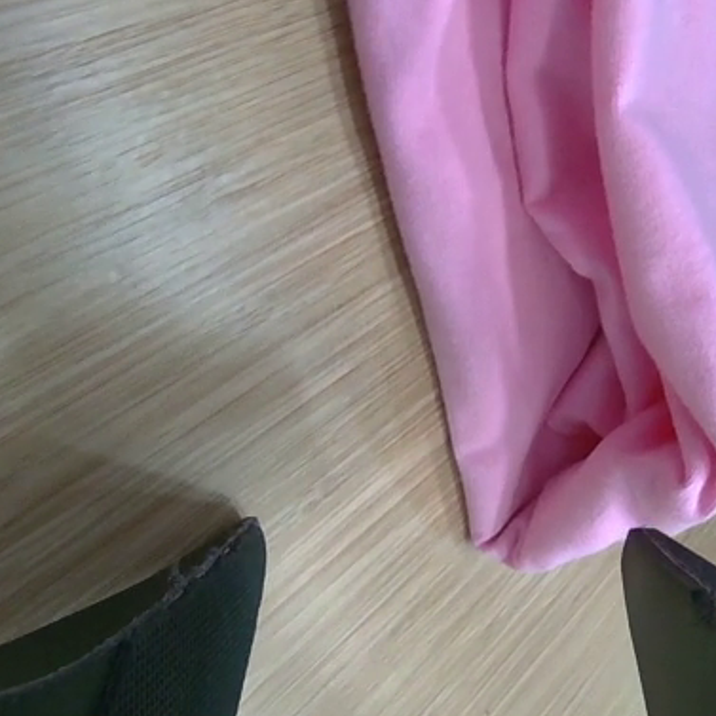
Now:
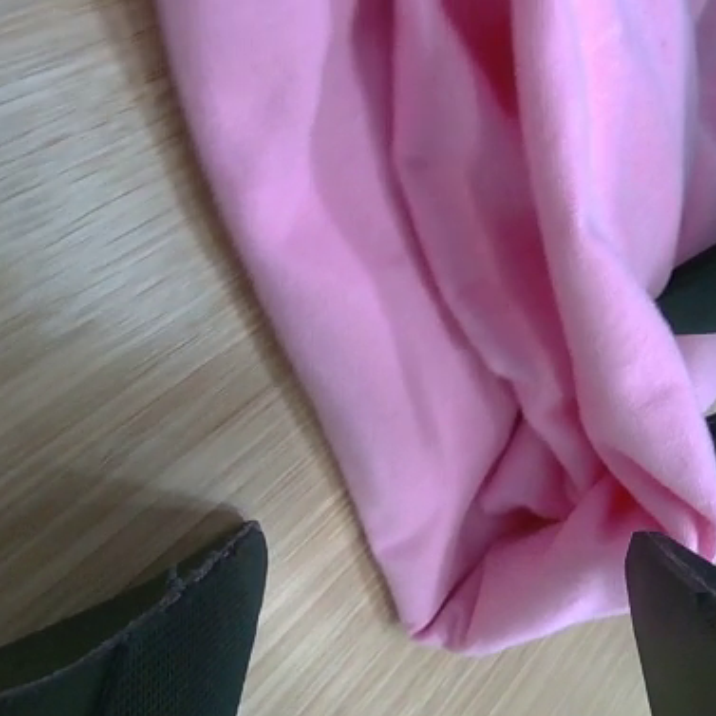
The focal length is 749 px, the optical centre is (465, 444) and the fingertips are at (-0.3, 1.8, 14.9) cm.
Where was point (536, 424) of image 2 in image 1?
[607, 332]
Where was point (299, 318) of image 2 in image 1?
[422, 209]
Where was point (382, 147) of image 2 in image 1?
[504, 61]
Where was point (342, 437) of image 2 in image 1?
[443, 335]
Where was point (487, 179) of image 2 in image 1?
[578, 88]
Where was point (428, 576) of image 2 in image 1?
[499, 486]
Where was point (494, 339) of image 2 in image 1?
[576, 237]
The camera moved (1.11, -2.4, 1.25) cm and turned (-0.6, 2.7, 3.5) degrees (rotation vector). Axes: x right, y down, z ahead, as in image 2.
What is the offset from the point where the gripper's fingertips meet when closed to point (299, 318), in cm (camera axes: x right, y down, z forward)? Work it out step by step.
Same point in image 1: (422, 209)
Lens distortion: small
Without the rotation = (422, 209) rotated by (0.6, -2.7, -3.5) degrees = (372, 204)
Shift in y = 204 - 318 = -114 px
Pixels from centre = 204 - 444 = -240 px
Depth = (focal length × move down - pixels from centre × move ahead) / shift = (749 × (-2.4) - (-240) × 1.25) / (-114) = (-1797.6 - (-300)) / (-114) = -1497.6 / (-114) = 13.1 cm
Right of the camera = (x - centre x) × depth / focal length = (299 - 465) × 13.1 / 749 = -2.9 cm
Down from the camera = (y - centre y) × depth / focal length = (318 - 444) × 13.1 / 749 = -2.2 cm
From the fingertips = (right, down, depth) - fingertips = (-2.9, -2.2, 13.1) - (-0.3, 1.8, 14.9) = (-2.6, -4.0, -1.8) cm
Between the fingers? no
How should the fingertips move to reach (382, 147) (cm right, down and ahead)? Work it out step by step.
Same point in image 1: (504, 61)
Lens distortion: small
Without the rotation = (504, 61) rotated by (0.6, -2.7, -3.5) degrees = (445, 51)
Shift in y = 51 - 147 = -96 px
Pixels from centre = 51 - 444 = -393 px
Depth = (focal length × move down - pixels from centre × move ahead) / shift = (749 × (-2.4) - (-393) × 1.25) / (-96) = (-1797.6 - (-491.25)) / (-96) = -1306.35 / (-96) = 13.6 cm
Right of the camera = (x - centre x) × depth / focal length = (382 - 465) × 13.6 / 749 = -1.5 cm
Down from the camera = (y - centre y) × depth / focal length = (147 - 444) × 13.6 / 749 = -5.4 cm
From the fingertips = (right, down, depth) - fingertips = (-1.5, -5.4, 13.6) - (-0.3, 1.8, 14.9) = (-1.2, -7.2, -1.3) cm
Between the fingers? no
